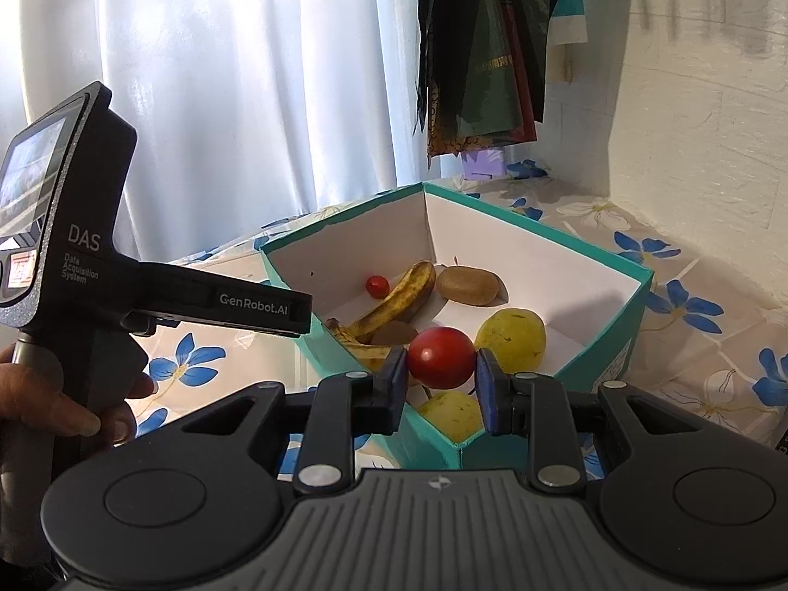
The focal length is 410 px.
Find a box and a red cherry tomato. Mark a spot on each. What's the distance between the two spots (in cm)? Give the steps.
Box: pixel (587, 292), depth: about 34.3 cm
Red cherry tomato: pixel (442, 359), depth: about 13.3 cm
Difference in the image plane: about 13.0 cm
Depth difference = 34.3 - 13.3 = 21.0 cm
Total distance = sqrt(difference in the image plane^2 + depth difference^2) = sqrt(13.0^2 + 21.0^2) = 24.7 cm
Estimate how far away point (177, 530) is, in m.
0.037
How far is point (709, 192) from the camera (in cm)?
43.9
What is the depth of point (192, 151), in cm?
56.9
